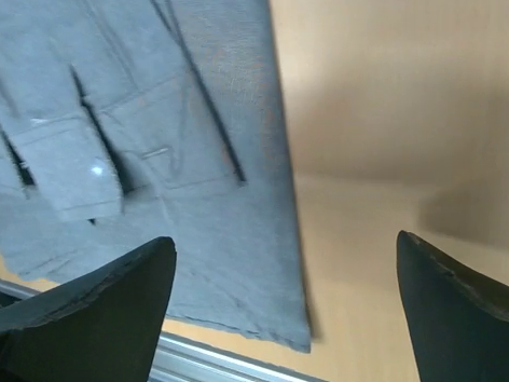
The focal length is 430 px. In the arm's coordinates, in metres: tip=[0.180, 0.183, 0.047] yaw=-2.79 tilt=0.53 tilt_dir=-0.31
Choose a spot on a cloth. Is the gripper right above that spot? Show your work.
Cloth: pixel (133, 132)
Where the gripper would land: (314, 205)
Offset right in the picture ≈ -0.078 m
Offset up in the picture ≈ 0.022 m
Picture right, in the arm's axes = (cos(yaw), sin(yaw)) = (cos(-2.79), sin(-2.79)) = (-0.939, -0.344)
Picture up, in the arm's axes = (-sin(yaw), cos(yaw)) = (0.344, -0.939)
Move = offset right · picture right + offset up · picture up = -0.078 · (-0.939, -0.344) + 0.022 · (0.344, -0.939) = (0.081, 0.006) m
New position = tip + move = (0.180, 0.183) + (0.081, 0.006) = (0.261, 0.189) m
Length of the move = √(0.081² + 0.006²) = 0.081 m
Lined up (within 0.02 m)? 0.081 ≥ 0.02, so no
